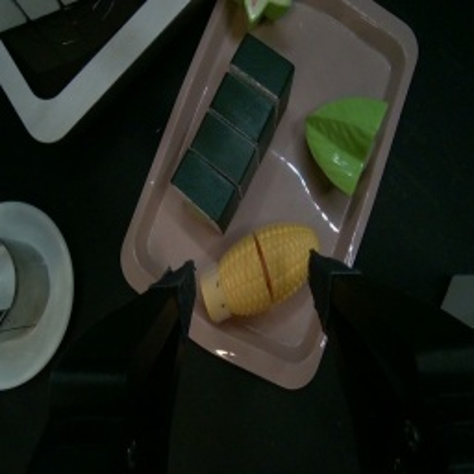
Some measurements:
Question: Give me the direct distance from the pink tray located at (380, 47) to the green leaf located at (347, 126). Use meters. Answer in JSON.
Answer: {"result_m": 0.077}

Question: How wide does the green leaf measure? Use meters. Answer in JSON.
Answer: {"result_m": 0.043}

Question: Need to know the nearer one: the green leaf or the pink tray. Answer in JSON.
Answer: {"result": "green leaf"}

